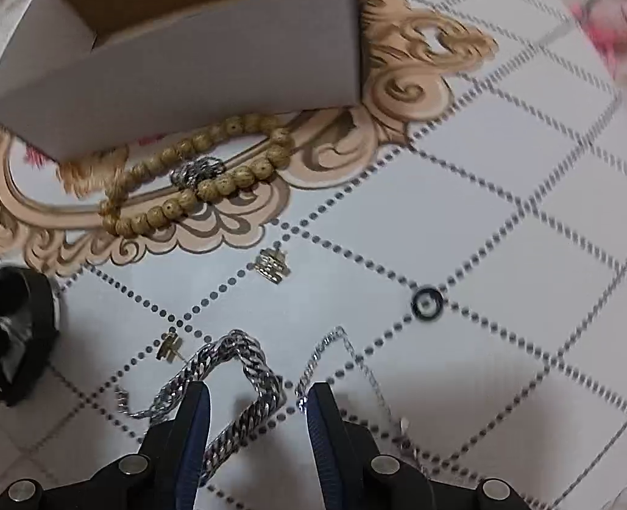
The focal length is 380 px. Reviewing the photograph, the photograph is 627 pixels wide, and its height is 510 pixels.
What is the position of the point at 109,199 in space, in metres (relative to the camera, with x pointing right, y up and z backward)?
(-0.099, 0.030, -0.164)

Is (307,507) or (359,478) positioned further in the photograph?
(307,507)

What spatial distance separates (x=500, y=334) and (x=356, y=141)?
102mm

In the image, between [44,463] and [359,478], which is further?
[44,463]

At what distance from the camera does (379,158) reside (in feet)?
0.528

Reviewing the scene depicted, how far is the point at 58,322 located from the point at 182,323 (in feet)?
0.240

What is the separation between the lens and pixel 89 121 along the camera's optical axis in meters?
0.153

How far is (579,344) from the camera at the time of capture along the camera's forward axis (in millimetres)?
129

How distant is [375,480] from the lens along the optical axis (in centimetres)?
6.5

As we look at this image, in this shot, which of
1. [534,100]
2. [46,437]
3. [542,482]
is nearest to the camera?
[542,482]

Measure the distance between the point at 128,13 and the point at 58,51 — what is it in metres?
0.057

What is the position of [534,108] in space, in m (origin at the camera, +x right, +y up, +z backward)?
(0.117, 0.078, -0.162)

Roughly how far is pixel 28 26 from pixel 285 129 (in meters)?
0.169

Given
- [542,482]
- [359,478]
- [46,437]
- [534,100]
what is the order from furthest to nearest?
[534,100] > [46,437] > [542,482] > [359,478]

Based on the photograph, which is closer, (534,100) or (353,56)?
(353,56)

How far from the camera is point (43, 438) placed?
139 mm

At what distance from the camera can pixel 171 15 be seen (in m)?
0.207

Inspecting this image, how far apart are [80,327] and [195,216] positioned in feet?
0.259

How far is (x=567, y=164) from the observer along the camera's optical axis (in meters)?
0.152

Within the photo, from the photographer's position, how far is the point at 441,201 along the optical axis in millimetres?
153

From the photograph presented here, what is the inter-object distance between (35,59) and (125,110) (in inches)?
3.29

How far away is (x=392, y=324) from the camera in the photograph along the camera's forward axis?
141 mm

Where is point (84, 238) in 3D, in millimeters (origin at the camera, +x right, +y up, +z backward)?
(-116, 11, -167)
